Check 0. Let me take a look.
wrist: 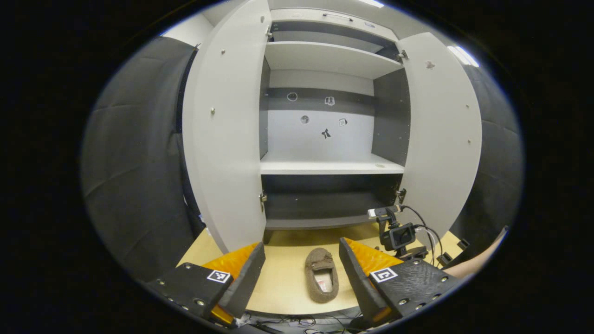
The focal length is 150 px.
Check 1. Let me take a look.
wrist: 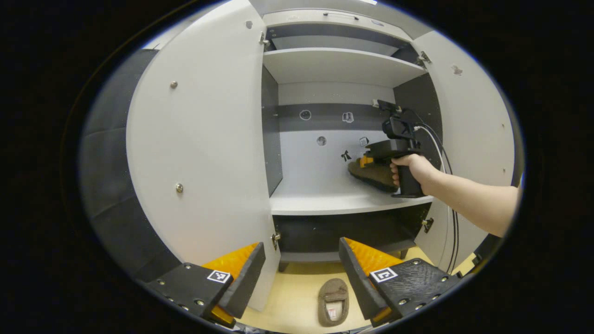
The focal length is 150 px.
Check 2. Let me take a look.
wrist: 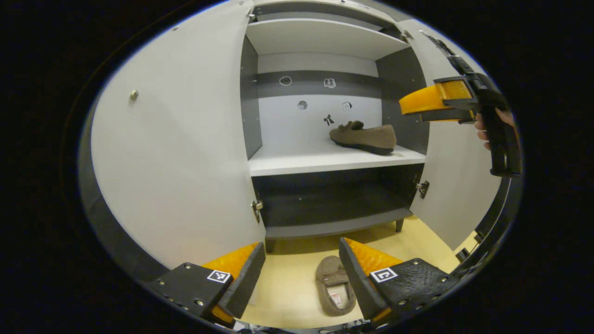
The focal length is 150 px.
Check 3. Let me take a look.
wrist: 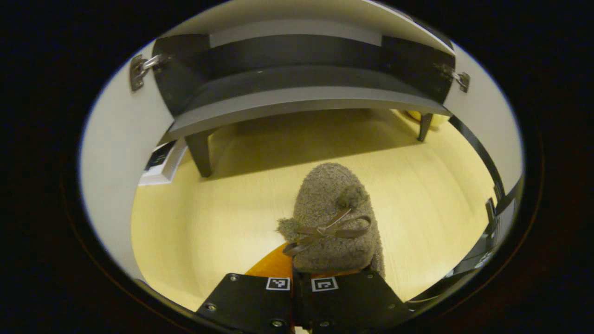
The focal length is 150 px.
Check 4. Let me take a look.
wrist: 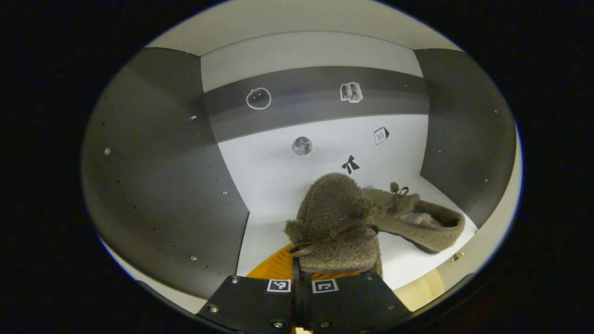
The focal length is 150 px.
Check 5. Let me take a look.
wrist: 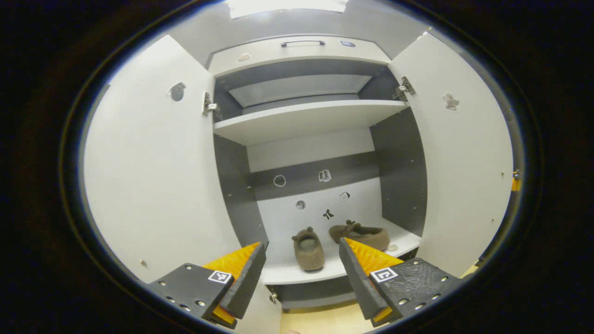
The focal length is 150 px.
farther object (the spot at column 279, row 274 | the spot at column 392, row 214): The spot at column 392, row 214
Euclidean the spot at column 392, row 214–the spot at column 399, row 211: 5.1 cm
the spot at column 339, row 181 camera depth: 55.7 cm
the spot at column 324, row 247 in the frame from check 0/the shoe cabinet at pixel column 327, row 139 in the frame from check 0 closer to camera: The spot at column 324, row 247 in the frame from check 0
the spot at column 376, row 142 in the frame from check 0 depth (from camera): 53.5 cm
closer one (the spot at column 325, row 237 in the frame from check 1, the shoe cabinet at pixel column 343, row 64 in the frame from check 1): The shoe cabinet at pixel column 343, row 64 in the frame from check 1
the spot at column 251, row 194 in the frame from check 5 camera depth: 50.4 cm
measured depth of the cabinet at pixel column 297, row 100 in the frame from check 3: 12.1 cm
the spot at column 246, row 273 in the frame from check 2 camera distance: 7.6 cm
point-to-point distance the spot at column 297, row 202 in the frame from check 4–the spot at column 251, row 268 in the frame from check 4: 20.3 cm
